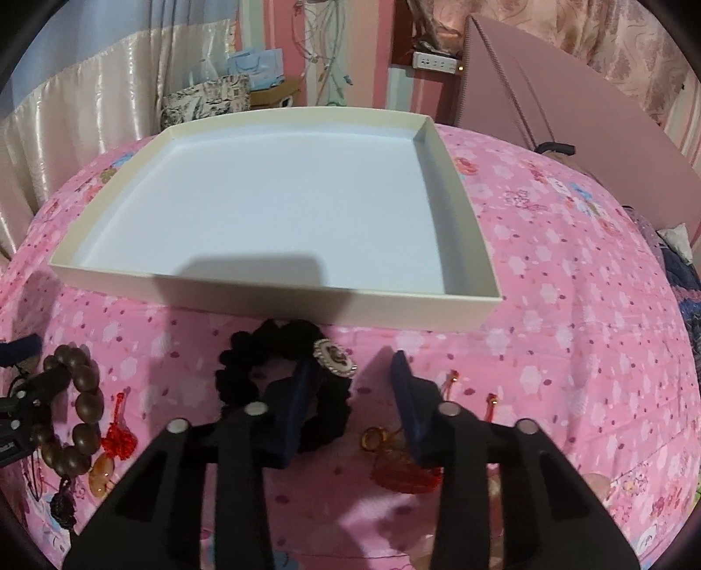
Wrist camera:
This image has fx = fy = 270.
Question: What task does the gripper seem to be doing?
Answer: It seems to be reaching for a black scrunchie, perhaps to put it in the white tray.

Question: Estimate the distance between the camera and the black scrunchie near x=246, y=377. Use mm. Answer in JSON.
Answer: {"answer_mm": 109}

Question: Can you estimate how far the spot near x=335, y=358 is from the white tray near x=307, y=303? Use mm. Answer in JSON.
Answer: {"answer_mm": 28}

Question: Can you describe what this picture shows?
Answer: A dark two-fingered gripper is over a pink patterned cloth with a shallow white tray, a black scrunchie, a brown beaded bracelet and a red knotted cord, with curtains and a striped wall behind.

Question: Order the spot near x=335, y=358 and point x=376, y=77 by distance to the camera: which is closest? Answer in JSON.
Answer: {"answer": "spot near x=335, y=358"}

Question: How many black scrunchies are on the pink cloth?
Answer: One black scrunchie

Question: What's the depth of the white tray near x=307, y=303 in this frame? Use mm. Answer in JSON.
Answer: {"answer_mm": 120}

